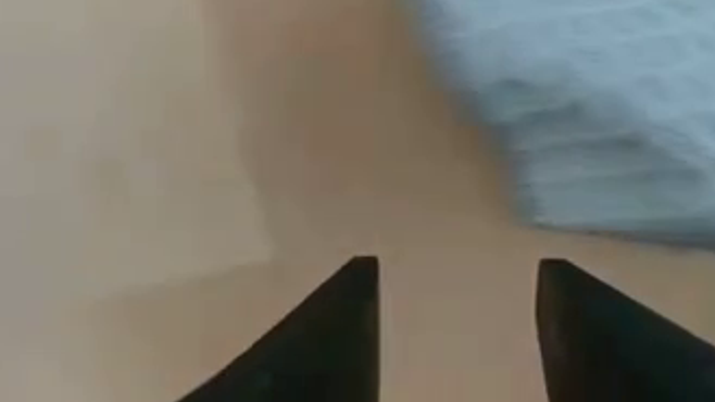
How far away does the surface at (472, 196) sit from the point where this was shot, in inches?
5.4 in.

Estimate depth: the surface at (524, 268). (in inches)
5.5 in.

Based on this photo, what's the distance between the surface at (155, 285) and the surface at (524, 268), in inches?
3.0 in.

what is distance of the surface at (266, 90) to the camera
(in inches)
5.3 in.

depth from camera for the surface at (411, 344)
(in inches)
5.9 in.

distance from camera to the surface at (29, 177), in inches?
5.8 in.

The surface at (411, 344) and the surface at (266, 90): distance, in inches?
2.4 in.

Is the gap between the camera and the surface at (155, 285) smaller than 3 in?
No.

